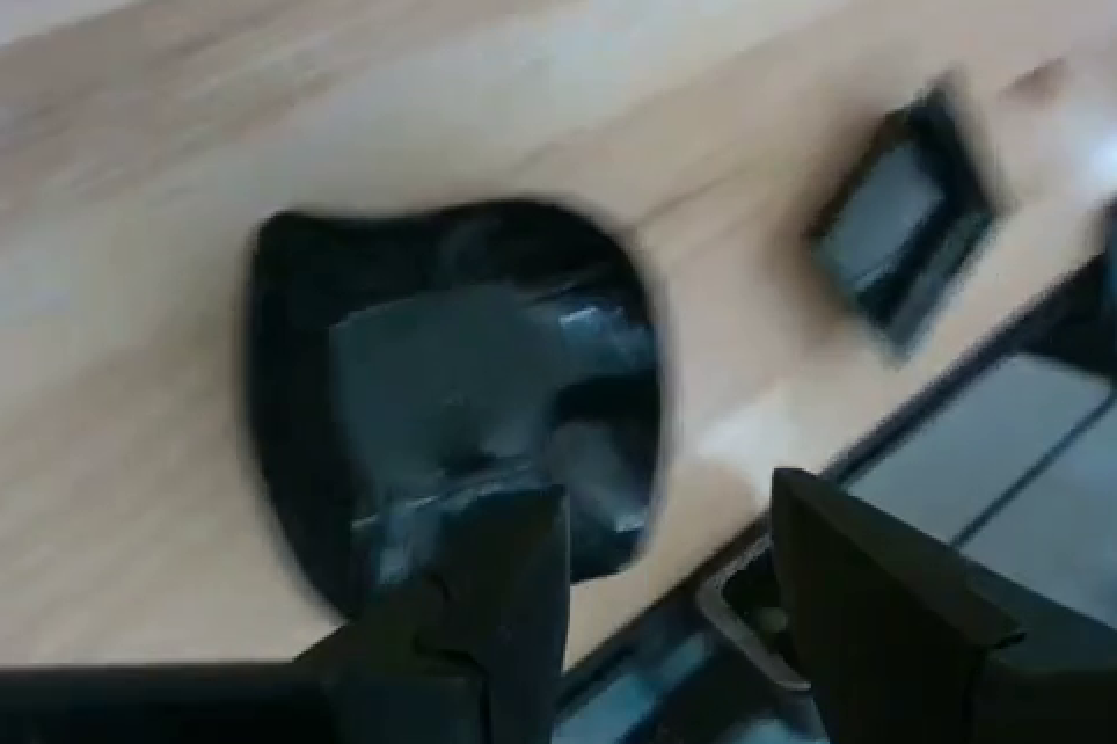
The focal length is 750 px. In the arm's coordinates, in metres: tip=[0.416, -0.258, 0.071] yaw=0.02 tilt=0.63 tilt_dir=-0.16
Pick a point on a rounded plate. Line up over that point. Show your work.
Rounded plate: at (464, 404)
Spot straight below the gripper: (523, 391)
Gap right in the picture ~ -0.011 m
Gap up in the picture ~ 0.001 m
Picture right, in the arm's axes = (cos(yaw), sin(yaw)) = (cos(0.02), sin(0.02)) = (1.000, 0.020)
Picture up, in the arm's axes = (-sin(yaw), cos(yaw)) = (-0.020, 1.000)
Move = gap right * picture right + gap up * picture up = -0.011 * (1.000, 0.020) + 0.001 * (-0.020, 1.000) = (-0.011, 0.001) m
Target = tip + move = (0.416, -0.258) + (-0.011, 0.001) = (0.405, -0.257) m
Length of the move = sqrt((-0.011)**2 + 0.001**2) = 0.011 m
Lined up to begin with (within 0.02 m)? 0.011 < 0.02, so yes
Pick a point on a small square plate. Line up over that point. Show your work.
Small square plate: at (902, 216)
Spot straight below the gripper: (523, 391)
Gap right in the picture ~ 0.131 m
Gap up in the picture ~ 0.010 m
Picture right, in the arm's axes = (cos(yaw), sin(yaw)) = (cos(0.02), sin(0.02)) = (1.000, 0.020)
Picture up, in the arm's axes = (-sin(yaw), cos(yaw)) = (-0.020, 1.000)
Move = gap right * picture right + gap up * picture up = 0.131 * (1.000, 0.020) + 0.010 * (-0.020, 1.000) = (0.131, 0.013) m
Target = tip + move = (0.416, -0.258) + (0.131, 0.013) = (0.547, -0.245) m
Length of the move = sqrt(0.131**2 + 0.013**2) = 0.132 m
Lined up to begin with (within 0.02 m)? 0.132 >= 0.02, so no
